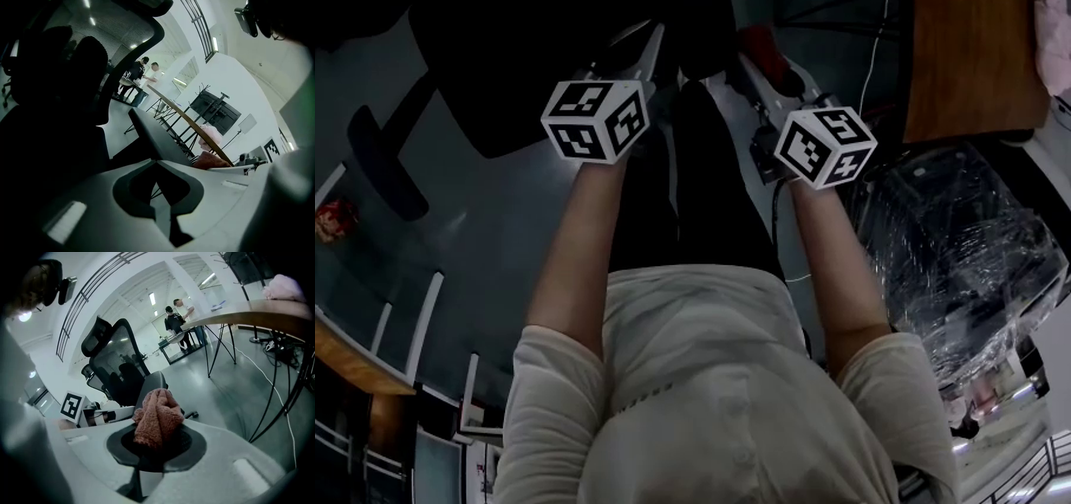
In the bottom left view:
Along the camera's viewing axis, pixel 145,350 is 6.41 metres out.
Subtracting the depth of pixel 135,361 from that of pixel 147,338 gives 5.55 metres.
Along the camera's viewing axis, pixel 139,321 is 4.03 metres out.
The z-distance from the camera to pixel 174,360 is 1.87 metres.
